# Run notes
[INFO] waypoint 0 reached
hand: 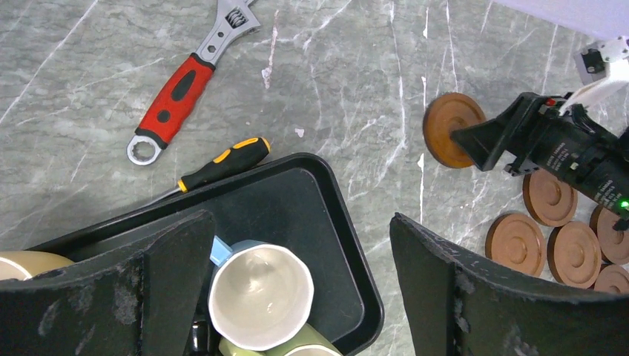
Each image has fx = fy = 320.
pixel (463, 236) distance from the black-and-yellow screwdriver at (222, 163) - 0.349 m
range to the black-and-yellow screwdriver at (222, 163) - 0.338 m
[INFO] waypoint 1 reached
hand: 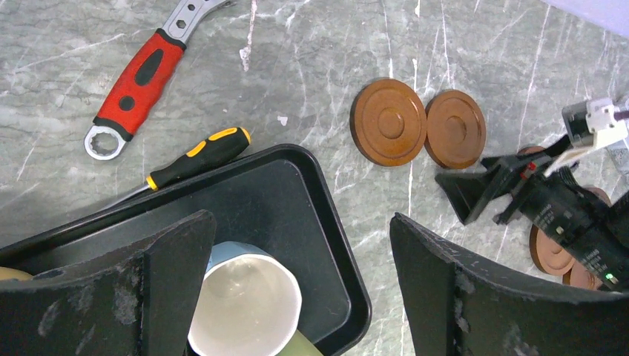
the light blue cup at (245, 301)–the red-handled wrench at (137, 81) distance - 0.228 m
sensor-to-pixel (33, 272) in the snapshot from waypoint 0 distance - 0.217 m
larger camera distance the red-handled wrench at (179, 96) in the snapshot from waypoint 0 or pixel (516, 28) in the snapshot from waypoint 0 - pixel (516, 28) in the snapshot from waypoint 0
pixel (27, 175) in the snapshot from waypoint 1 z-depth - 0.273 m
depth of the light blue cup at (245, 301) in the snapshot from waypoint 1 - 0.303 m
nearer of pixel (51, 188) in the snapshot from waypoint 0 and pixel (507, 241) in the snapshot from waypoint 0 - pixel (51, 188) in the snapshot from waypoint 0
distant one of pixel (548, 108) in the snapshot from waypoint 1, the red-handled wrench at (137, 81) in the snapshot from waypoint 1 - pixel (548, 108) in the snapshot from waypoint 1
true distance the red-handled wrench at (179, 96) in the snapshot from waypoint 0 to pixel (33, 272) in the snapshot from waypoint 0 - 0.201 m
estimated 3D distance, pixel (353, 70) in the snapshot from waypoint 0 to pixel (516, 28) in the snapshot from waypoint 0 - 0.324 m
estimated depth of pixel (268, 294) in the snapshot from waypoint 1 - 0.278 m
